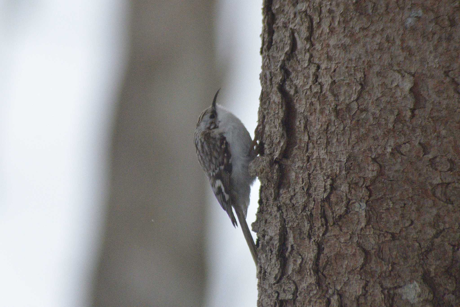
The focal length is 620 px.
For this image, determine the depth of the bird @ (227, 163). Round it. 43 centimetres
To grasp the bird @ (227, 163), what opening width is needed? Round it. 4 centimetres
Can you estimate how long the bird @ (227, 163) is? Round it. 12 centimetres
